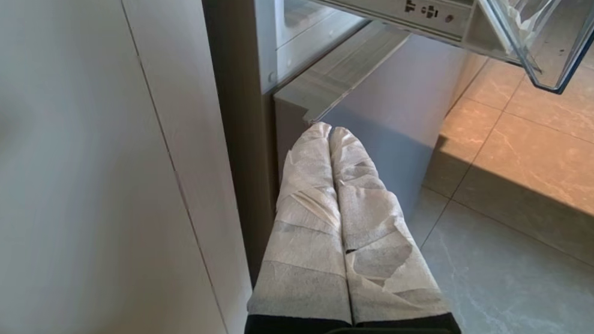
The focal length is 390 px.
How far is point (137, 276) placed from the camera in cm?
33.8

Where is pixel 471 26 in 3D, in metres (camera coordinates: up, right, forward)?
(0.106, 0.132, 0.293)

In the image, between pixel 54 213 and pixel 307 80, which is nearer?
pixel 54 213

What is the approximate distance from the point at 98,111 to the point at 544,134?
1612 mm

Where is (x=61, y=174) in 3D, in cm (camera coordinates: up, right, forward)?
(-0.5, -14.5, 23.7)

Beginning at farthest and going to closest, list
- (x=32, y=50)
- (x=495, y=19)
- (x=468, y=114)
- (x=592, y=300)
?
(x=468, y=114) → (x=592, y=300) → (x=495, y=19) → (x=32, y=50)

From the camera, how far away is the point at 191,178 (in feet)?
1.15

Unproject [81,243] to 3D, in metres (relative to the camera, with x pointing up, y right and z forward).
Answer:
(-0.055, -0.155, 0.277)

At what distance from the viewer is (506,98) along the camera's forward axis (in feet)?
5.29

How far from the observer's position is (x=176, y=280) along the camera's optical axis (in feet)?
1.29

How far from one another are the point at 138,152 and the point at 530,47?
0.31 metres

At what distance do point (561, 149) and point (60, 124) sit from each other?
5.296ft

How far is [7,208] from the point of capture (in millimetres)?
229

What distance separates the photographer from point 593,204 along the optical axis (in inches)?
48.76

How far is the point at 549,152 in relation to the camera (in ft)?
4.59

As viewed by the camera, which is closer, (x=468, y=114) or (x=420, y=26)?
(x=420, y=26)

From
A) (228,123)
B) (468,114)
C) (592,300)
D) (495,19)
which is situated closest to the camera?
(495,19)

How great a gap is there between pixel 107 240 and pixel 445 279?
0.99 m

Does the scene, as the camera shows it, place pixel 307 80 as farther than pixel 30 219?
Yes

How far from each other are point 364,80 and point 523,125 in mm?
1362

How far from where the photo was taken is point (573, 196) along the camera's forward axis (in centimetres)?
125.9

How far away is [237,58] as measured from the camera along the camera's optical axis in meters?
0.34

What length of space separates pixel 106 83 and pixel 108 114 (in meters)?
0.02
